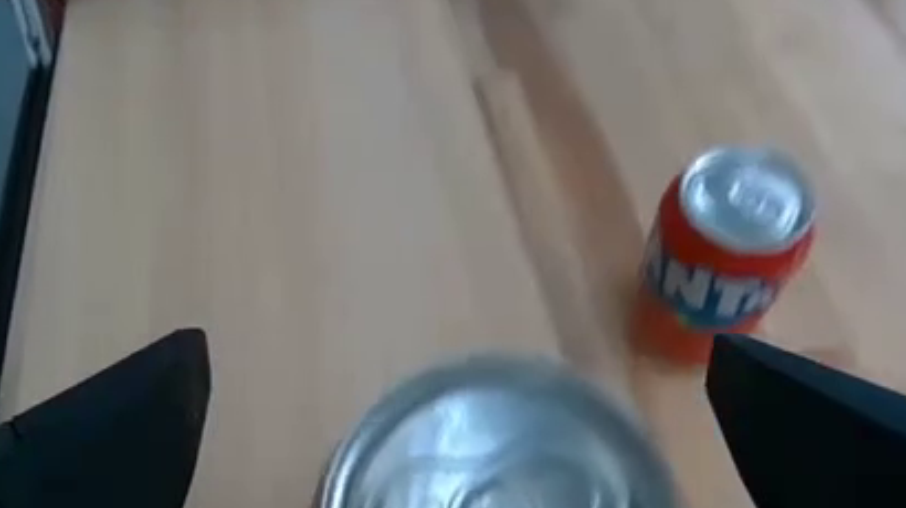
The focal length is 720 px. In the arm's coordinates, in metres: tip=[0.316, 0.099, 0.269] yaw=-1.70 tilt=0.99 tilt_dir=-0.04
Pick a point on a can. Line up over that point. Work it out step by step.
Can: at (496, 498)
Where the gripper would land: (481, 388)
Error right in the picture ≈ 0.001 m
Error up in the picture ≈ -0.018 m
Picture right, in the arm's axes = (cos(yaw), sin(yaw)) = (cos(-1.70), sin(-1.70)) = (-0.129, -0.992)
Picture up, in the arm's axes = (-sin(yaw), cos(yaw)) = (0.992, -0.129)
Move = error right × picture right + error up × picture up = 0.001 × (-0.129, -0.992) + (-0.018) × (0.992, -0.129) = (-0.018, 0.001) m
Goal = tip + move = (0.316, 0.099) + (-0.018, 0.001) = (0.298, 0.100) m
Length of the move = √((-0.018)² + 0.001²) = 0.018 m
Lined up to begin with (within 0.02 m)? 0.018 < 0.02, so yes
